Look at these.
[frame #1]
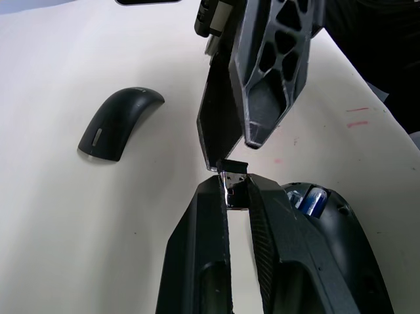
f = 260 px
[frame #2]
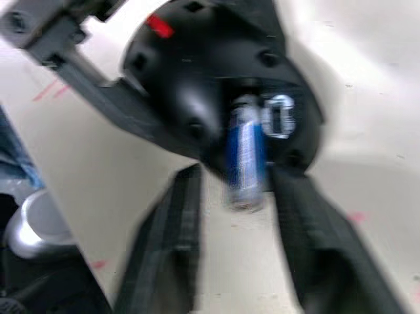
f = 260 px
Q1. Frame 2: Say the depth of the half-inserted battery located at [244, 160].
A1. 0.093 meters from the camera.

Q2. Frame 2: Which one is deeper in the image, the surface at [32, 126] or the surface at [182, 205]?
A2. The surface at [32, 126] is the more distant one.

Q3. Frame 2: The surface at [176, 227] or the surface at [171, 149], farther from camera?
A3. I'd go with the surface at [171, 149].

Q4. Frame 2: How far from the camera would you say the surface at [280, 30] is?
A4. 0.110 meters.

